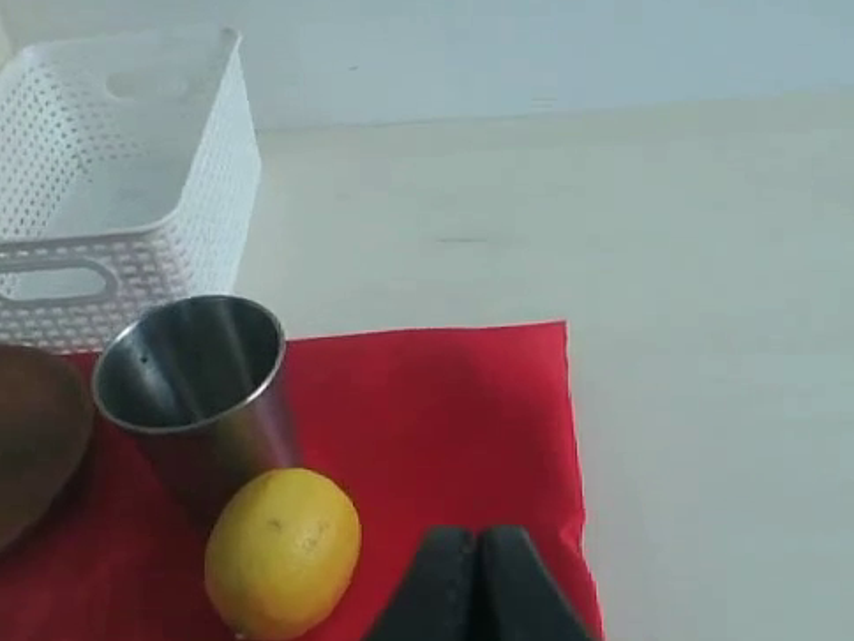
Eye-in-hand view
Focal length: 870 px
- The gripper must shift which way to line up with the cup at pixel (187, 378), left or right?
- Left
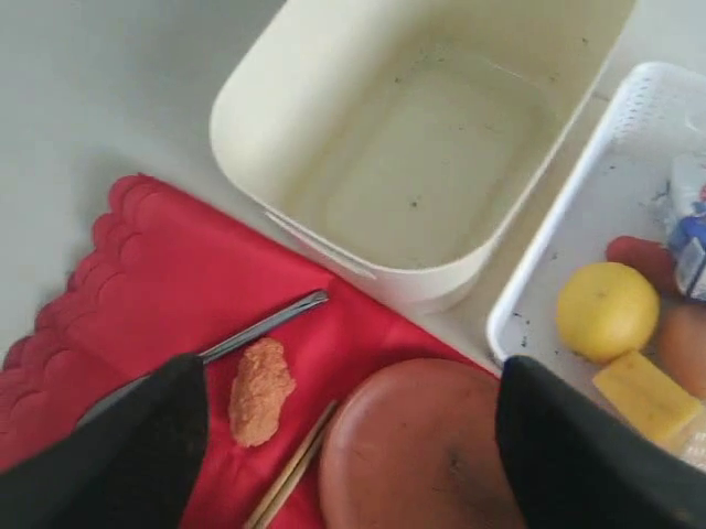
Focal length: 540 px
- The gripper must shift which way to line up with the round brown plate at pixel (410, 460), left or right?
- Right
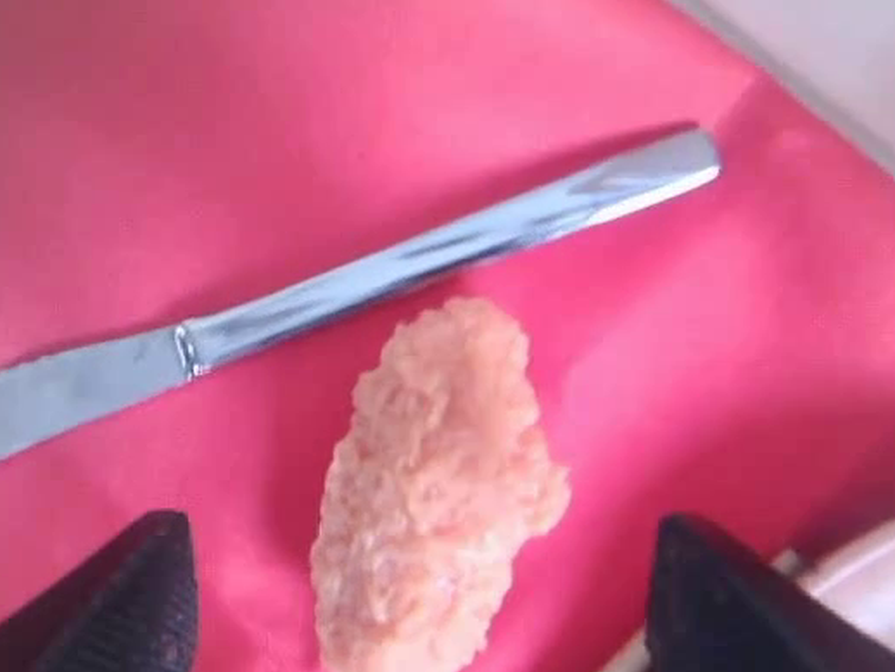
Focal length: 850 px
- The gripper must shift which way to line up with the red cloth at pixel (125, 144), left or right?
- Left
